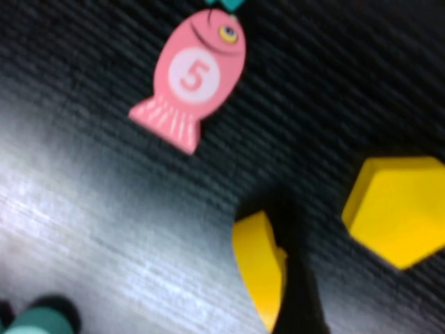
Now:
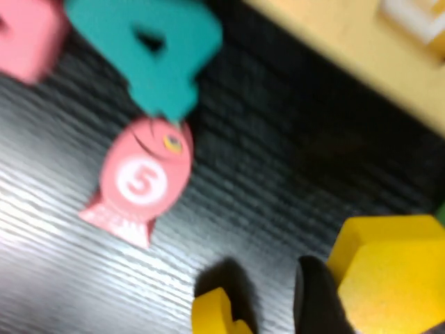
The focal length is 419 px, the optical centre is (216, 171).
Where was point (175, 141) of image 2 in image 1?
[231, 32]
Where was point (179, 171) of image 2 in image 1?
[232, 65]
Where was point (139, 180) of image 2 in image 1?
[192, 75]
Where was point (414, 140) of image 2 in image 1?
out of view
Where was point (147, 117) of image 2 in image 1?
[205, 8]
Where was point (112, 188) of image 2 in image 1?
[165, 83]
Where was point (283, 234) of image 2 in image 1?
[330, 152]
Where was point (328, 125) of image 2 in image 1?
[383, 29]
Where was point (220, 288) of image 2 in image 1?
[262, 211]
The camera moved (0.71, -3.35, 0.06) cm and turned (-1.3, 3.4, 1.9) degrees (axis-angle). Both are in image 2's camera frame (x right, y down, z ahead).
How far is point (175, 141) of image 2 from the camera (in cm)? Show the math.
Match in image 1: (231, 32)
Lens distortion: small
Corrected for the turn = (231, 32) rotated by (1.3, -3.4, -1.9) degrees = (201, 21)
Parallax in y = 21 - 141 = -120 px
Pixels from centre = 21 - 171 = -150 px
Depth = (focal length * move down - pixels from centre * move ahead) / parallax = (419 * (-3.35) - (-150) * 0.06) / (-120) = (-1403.65 - (-9)) / (-120) = -1394.65 / (-120) = 11.6 cm
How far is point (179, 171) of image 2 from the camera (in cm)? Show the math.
Match in image 1: (232, 65)
Lens distortion: small
Corrected for the turn = (232, 65) rotated by (1.3, -3.4, -1.9) degrees = (203, 55)
Parallax in y = 55 - 171 = -116 px
Pixels from centre = 55 - 171 = -116 px
Depth = (focal length * move down - pixels from centre * move ahead) / parallax = (419 * (-3.35) - (-116) * 0.06) / (-116) = (-1403.65 - (-6.96)) / (-116) = -1396.69 / (-116) = 12.0 cm
